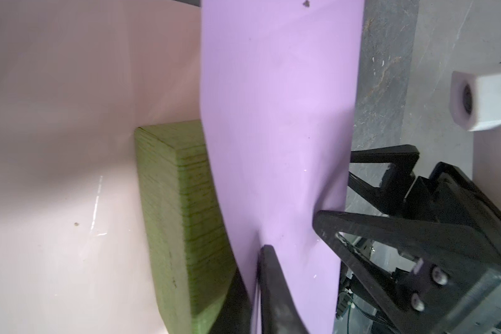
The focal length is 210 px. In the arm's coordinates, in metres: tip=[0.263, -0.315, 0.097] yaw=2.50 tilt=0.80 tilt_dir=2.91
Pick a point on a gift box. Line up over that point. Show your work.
Gift box: at (182, 223)
Going straight down, the gripper lands at: (256, 263)
Offset right in the image: about -0.026 m
Offset up in the image: about 0.021 m
Image right, in the arm's axes = (cos(yaw), sin(yaw)) = (cos(2.50), sin(2.50)) = (-0.801, 0.598)
Image up, in the arm's axes = (-sin(yaw), cos(yaw)) = (-0.598, -0.801)
Move = offset right * image right + offset up * image up = -0.026 * (-0.801, 0.598) + 0.021 * (-0.598, -0.801) = (0.008, -0.032) m
Target = tip + move = (0.263, -0.315) + (0.008, -0.032) = (0.271, -0.347) m
Length of the move = sqrt(0.008^2 + (-0.032)^2) = 0.033 m
Lined up already (within 0.02 m)? 0.033 >= 0.02, so no
